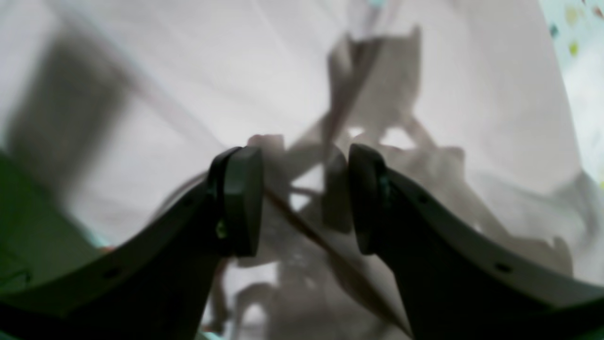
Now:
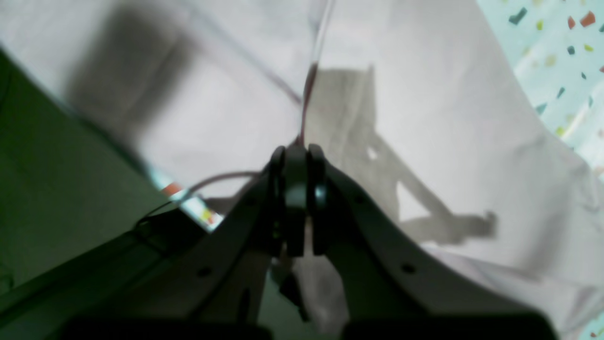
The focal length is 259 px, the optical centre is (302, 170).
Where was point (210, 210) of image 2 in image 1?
hidden
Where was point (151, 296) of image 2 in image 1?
on the gripper
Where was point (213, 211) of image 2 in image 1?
hidden
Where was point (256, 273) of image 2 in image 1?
on the gripper
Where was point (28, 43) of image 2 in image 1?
out of view
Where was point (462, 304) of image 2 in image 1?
on the gripper
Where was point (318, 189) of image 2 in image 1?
on the gripper
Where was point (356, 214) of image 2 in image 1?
on the gripper
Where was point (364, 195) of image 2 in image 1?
on the gripper
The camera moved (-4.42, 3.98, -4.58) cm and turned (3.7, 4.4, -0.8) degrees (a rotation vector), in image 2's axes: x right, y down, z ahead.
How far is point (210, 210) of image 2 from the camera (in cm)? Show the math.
Match in image 1: hidden, so can't triangulate
Depth ~ 20.2 cm
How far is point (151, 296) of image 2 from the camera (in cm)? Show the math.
Match in image 1: it moves with the camera, so can't triangulate
Depth ~ 5.0 cm
